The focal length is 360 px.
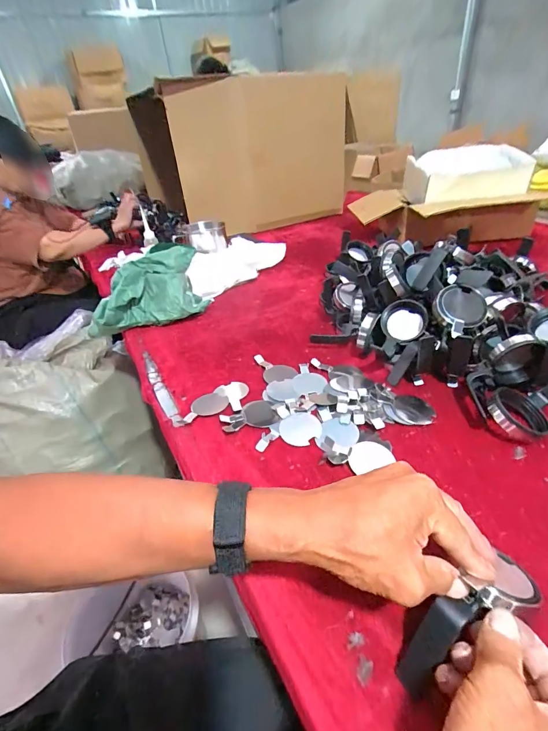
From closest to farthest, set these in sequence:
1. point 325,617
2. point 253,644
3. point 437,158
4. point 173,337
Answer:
1. point 325,617
2. point 253,644
3. point 173,337
4. point 437,158

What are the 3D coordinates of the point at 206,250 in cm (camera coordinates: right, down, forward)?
(-22.5, -38.2, 119.3)

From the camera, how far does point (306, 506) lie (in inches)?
10.49

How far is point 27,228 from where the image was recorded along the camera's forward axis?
47.40 inches

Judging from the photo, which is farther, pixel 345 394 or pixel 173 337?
pixel 173 337

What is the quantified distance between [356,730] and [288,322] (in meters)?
0.658

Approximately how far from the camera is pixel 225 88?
4.054 ft

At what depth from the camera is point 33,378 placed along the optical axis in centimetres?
89.1

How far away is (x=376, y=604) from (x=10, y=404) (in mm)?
910

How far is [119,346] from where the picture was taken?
1.366 metres

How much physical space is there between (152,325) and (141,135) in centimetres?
191.1

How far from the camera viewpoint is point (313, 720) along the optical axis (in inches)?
10.37

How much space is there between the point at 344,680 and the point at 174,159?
2.311 metres

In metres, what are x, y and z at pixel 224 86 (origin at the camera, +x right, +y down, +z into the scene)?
(-0.166, -0.938, 1.212)

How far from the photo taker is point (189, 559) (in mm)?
269

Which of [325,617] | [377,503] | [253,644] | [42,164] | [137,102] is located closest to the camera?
[377,503]

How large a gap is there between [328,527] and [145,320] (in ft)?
2.177

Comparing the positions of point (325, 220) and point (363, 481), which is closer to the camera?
point (363, 481)

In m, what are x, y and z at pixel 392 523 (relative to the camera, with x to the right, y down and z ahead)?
(0.082, 0.109, 0.249)

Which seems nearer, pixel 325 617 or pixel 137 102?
pixel 325 617

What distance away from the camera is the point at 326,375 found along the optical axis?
1.938ft

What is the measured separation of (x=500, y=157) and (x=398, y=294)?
0.777 m

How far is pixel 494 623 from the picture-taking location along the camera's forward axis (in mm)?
249
